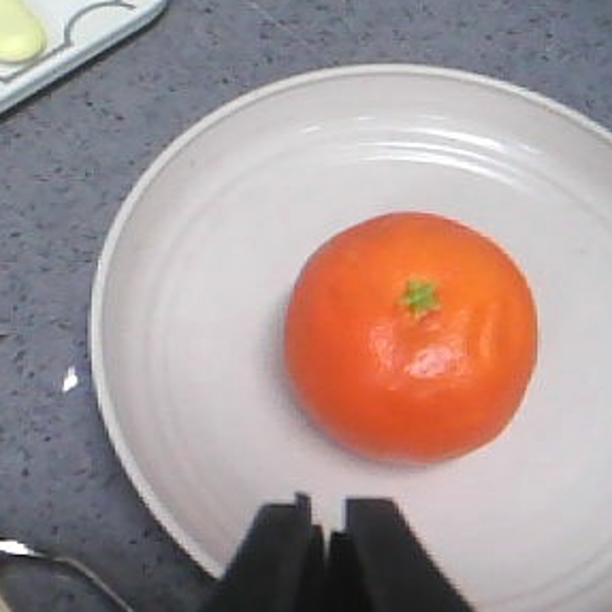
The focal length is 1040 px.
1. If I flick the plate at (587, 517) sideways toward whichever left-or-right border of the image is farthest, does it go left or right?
left
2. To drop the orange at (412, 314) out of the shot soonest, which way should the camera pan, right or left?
left
